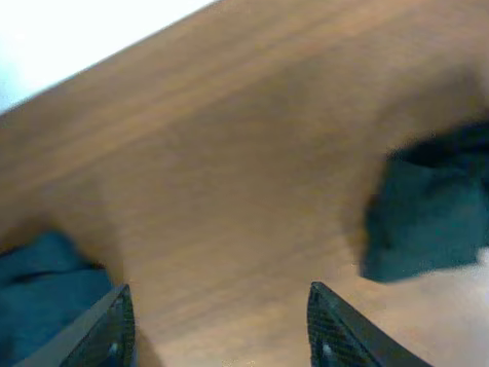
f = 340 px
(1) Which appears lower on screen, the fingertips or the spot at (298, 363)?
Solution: The spot at (298, 363).
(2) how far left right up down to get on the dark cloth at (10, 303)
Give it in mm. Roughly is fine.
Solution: Left 269 mm, then down 250 mm.
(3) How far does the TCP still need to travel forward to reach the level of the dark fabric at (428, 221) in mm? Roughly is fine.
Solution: Around 207 mm.
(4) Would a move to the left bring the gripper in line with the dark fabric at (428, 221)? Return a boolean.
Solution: False
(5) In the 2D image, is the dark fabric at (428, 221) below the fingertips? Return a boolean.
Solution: False.
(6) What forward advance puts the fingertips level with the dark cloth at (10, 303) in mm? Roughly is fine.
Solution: Around 237 mm.
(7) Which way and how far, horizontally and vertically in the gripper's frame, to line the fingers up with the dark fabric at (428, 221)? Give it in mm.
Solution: Right 204 mm, then down 107 mm.
